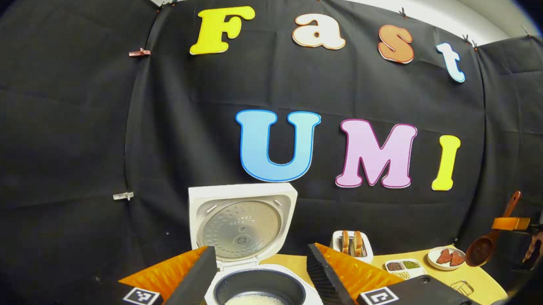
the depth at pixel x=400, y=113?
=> 761 millimeters
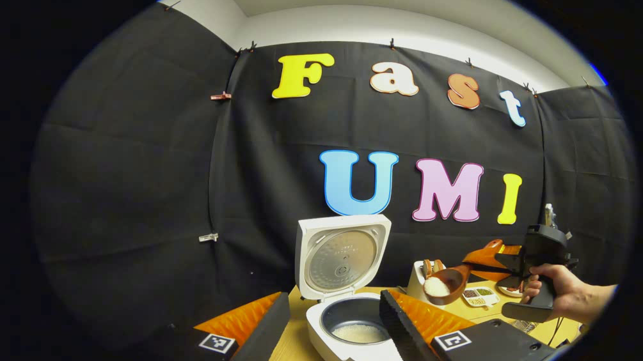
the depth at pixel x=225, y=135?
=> 883 millimeters
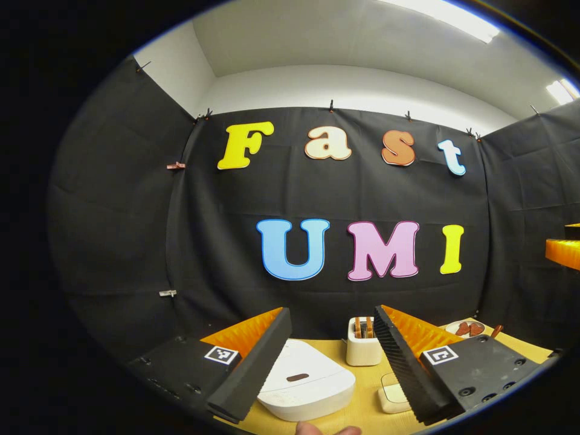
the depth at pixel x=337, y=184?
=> 885 millimeters
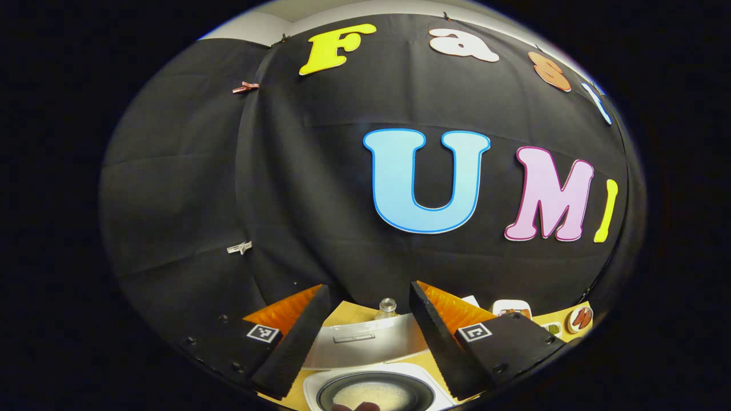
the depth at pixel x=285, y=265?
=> 658 millimeters
